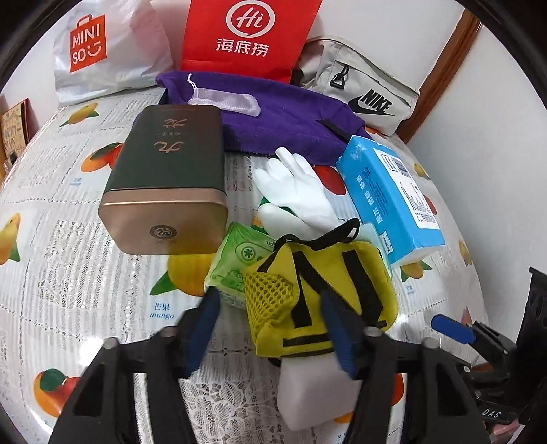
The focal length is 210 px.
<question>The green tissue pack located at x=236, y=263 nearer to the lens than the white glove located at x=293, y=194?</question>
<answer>Yes.</answer>
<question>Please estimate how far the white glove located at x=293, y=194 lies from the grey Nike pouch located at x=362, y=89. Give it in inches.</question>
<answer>About 14.7 in.</answer>
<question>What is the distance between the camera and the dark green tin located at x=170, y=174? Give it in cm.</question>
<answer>About 10.8 cm.</answer>
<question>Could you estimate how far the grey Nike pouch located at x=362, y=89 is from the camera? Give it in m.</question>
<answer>About 0.346 m.</answer>
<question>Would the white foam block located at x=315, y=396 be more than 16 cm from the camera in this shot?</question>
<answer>No.</answer>
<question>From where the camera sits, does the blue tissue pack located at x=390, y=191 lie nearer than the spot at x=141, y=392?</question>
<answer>No.</answer>
